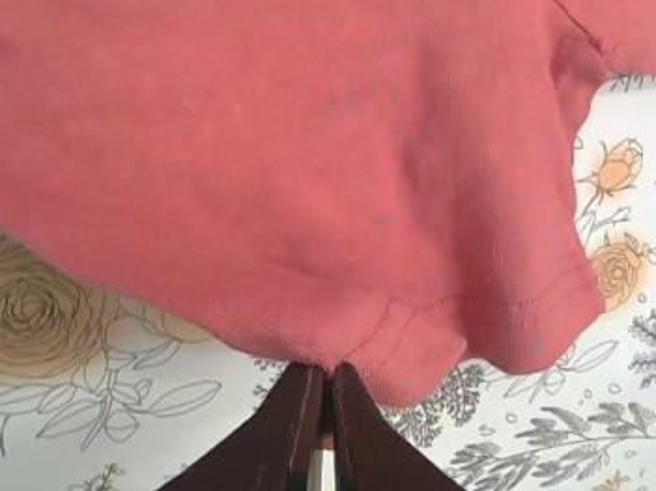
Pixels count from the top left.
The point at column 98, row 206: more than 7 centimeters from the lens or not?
Yep.

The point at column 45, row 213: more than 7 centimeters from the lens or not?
Yep.

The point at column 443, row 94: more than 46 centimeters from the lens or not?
Nope.

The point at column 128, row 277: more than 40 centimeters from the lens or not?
Nope.

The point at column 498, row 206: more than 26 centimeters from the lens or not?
Nope.

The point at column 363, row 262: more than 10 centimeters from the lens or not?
Yep.

